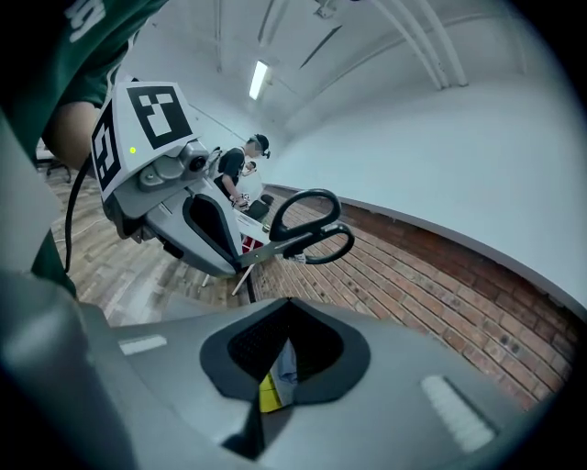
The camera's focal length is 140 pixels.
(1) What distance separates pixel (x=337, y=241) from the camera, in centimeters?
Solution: 100.9 cm.
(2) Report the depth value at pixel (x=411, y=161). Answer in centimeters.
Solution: 63.0 cm.
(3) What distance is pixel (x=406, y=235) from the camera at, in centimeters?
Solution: 63.2 cm.
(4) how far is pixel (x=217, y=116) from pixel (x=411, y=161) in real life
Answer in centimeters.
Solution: 429.5 cm.
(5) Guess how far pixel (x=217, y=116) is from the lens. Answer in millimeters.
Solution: 2760 mm.
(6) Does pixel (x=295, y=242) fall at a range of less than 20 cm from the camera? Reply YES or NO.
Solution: YES.
